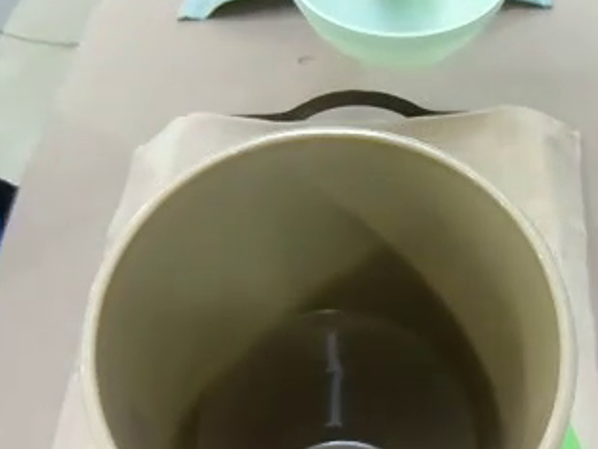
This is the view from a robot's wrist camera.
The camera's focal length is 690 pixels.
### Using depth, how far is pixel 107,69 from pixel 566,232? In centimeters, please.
about 44.3 centimeters

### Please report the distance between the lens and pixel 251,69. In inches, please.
about 24.3 inches

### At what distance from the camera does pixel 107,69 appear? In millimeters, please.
about 645 millimeters

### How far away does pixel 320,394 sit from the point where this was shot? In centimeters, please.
about 18.2 centimeters

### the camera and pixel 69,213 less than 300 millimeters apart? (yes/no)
no

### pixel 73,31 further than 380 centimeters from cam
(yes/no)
no

